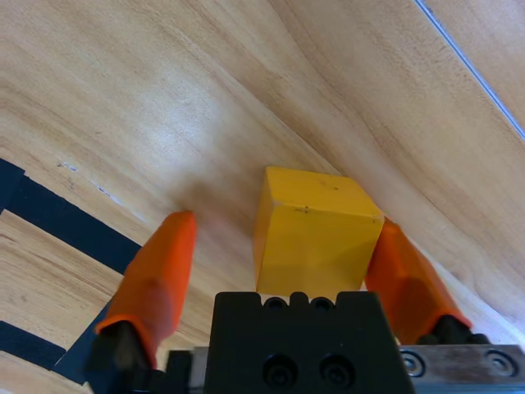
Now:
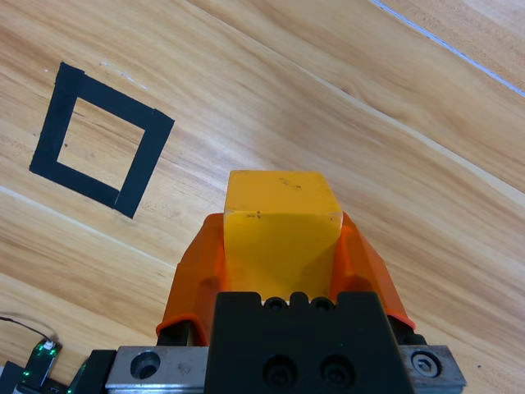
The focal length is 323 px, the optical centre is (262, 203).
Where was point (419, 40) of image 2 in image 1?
out of view
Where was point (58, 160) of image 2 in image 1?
out of view
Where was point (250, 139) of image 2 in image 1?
hidden
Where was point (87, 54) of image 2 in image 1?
[34, 143]
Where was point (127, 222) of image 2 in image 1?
[73, 388]
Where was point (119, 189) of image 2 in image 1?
[66, 347]
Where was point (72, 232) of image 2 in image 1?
out of view
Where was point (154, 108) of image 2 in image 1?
hidden
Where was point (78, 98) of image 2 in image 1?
[5, 212]
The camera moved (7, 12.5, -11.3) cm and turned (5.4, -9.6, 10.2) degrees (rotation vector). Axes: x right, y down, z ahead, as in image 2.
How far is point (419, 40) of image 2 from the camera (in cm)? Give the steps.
Match in image 1: out of view, so can't triangulate
Estimated depth ≈ 25.1 cm
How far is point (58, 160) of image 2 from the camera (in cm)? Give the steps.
Match in image 1: out of view, so can't triangulate
Estimated depth ≈ 28.8 cm
